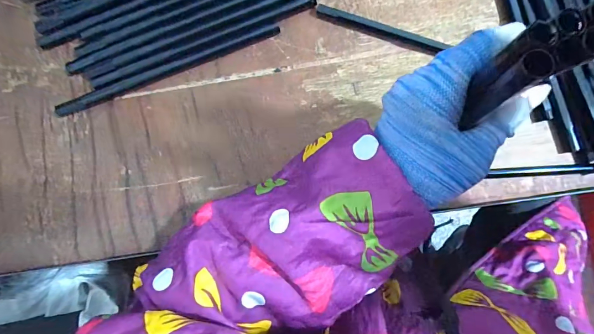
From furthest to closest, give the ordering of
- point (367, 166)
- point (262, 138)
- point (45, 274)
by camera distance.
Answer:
point (45, 274) → point (262, 138) → point (367, 166)

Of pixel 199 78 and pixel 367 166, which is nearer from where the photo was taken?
pixel 367 166

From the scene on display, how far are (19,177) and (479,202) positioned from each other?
17.29 inches

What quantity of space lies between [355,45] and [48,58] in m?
0.313

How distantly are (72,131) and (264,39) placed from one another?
212mm

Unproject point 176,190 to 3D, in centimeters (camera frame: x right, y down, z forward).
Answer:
(-11.6, 2.3, 32.0)

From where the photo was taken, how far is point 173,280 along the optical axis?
23.3 cm

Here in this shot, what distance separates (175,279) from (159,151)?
0.139 meters

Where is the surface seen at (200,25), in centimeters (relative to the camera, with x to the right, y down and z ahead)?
(-9.8, -14.4, 33.9)

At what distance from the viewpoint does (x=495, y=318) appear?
0.292 meters

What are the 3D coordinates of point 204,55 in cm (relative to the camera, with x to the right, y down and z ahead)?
(-9.3, -11.3, 33.5)

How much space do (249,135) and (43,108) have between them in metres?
0.216

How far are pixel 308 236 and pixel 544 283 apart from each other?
0.283m

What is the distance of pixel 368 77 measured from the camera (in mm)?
318

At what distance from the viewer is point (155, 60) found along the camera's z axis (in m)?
0.338

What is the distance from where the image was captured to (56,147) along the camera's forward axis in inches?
13.00

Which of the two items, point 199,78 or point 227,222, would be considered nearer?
point 227,222

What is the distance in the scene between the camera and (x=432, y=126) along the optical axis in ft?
0.575

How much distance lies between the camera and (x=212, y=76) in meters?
0.330

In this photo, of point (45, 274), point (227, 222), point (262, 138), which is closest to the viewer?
point (227, 222)

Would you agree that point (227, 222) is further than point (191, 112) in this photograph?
No

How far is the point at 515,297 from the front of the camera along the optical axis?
1.078ft

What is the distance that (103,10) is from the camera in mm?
371
